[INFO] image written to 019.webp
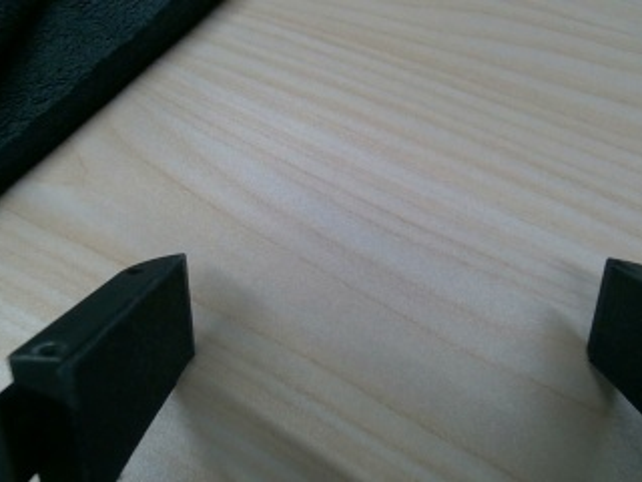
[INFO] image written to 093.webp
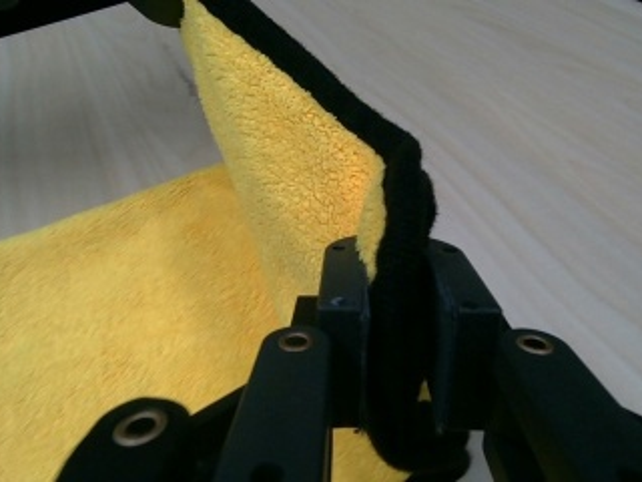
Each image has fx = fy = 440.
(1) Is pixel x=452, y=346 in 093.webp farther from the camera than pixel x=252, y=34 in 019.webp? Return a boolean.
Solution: false
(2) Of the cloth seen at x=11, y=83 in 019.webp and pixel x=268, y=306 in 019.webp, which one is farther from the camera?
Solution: cloth seen at x=11, y=83 in 019.webp
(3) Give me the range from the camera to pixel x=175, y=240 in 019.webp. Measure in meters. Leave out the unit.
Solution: 0.115
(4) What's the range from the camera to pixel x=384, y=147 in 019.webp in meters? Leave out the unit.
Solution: 0.126
